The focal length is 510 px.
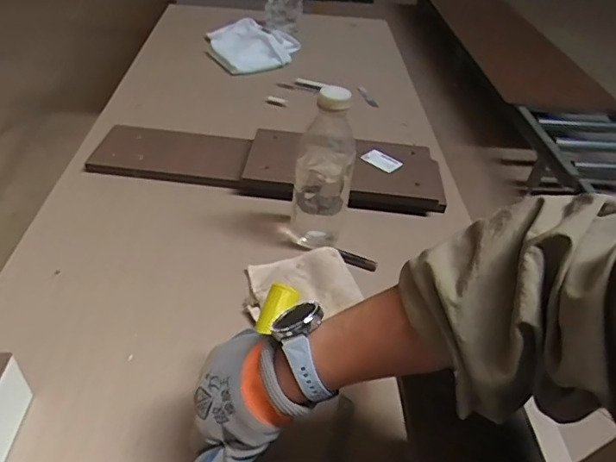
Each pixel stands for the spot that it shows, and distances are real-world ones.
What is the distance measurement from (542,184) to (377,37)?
5.294 feet

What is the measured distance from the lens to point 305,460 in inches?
19.45

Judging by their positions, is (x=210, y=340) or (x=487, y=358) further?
(x=210, y=340)

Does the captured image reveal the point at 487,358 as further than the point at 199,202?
No

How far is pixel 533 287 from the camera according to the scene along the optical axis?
0.283 meters

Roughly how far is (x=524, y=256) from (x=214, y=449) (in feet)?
0.927

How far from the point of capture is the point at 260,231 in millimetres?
753

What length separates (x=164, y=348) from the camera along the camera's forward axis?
584 mm

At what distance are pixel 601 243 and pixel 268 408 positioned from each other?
25.9 centimetres

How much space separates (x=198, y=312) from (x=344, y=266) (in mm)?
199

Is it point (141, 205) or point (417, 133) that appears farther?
point (417, 133)

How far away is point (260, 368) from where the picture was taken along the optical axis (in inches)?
15.75

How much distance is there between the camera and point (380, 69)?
4.444ft

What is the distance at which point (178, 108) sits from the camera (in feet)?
3.506

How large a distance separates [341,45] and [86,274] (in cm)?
98.8

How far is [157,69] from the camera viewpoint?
1143 millimetres

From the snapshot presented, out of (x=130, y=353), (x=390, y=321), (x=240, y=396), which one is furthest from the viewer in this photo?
(x=130, y=353)

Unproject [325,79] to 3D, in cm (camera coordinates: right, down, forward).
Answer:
(4.8, -41.4, 139.8)

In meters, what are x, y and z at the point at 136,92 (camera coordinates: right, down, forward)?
(-0.353, -0.285, 1.053)

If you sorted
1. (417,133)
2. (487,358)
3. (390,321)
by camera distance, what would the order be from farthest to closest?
(417,133), (390,321), (487,358)

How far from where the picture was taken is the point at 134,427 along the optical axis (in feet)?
1.668

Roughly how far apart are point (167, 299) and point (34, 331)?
0.495 ft

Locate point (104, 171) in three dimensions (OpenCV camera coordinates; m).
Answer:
(-0.330, -0.096, 0.829)
